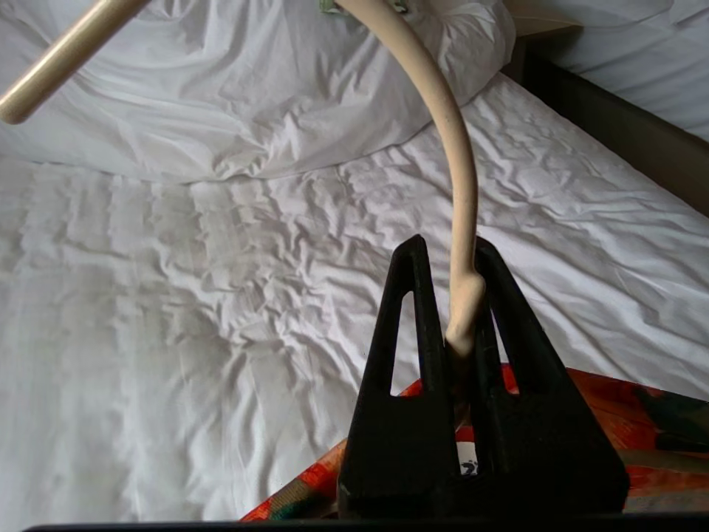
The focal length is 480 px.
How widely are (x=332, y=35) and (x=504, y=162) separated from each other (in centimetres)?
34.2

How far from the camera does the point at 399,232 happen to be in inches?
27.26

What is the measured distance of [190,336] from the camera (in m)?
0.604

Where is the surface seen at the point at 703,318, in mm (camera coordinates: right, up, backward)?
(400, -60, -510)

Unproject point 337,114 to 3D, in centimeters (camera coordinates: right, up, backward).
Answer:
(-2.8, 25.1, -80.1)

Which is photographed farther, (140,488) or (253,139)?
(253,139)

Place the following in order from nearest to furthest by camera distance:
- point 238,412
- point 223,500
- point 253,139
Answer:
point 223,500 → point 238,412 → point 253,139

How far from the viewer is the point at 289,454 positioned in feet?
1.555

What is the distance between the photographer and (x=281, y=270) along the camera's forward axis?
0.670 meters

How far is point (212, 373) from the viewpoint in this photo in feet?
1.833

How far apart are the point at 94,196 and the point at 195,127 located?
21.3 centimetres

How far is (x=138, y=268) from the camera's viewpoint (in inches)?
27.72

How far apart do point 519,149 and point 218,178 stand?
0.513 meters

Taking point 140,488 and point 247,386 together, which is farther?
point 247,386

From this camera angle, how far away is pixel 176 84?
0.781 metres

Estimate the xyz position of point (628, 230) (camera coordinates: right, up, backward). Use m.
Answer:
(0.378, 0.050, -0.628)

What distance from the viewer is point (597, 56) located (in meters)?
1.495

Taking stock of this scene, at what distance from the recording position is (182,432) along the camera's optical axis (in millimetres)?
509

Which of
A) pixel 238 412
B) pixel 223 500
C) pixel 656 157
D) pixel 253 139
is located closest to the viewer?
pixel 223 500

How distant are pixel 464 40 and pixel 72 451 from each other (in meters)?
0.900

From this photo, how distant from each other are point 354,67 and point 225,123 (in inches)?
8.97

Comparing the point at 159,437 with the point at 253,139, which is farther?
the point at 253,139

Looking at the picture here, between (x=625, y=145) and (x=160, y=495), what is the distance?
1641 millimetres
